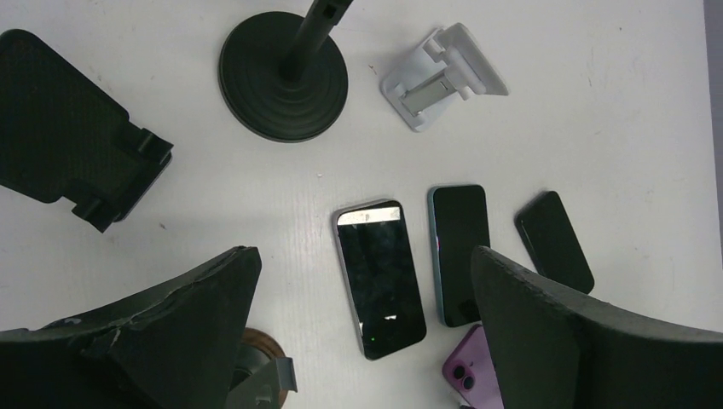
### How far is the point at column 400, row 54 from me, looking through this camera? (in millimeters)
376

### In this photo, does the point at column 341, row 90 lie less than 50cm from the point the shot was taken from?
Yes

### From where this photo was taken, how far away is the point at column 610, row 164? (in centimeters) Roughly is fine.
49

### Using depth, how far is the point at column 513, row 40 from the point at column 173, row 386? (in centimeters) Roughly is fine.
48

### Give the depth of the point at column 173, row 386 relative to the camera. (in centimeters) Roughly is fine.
9

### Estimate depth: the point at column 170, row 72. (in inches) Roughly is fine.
12

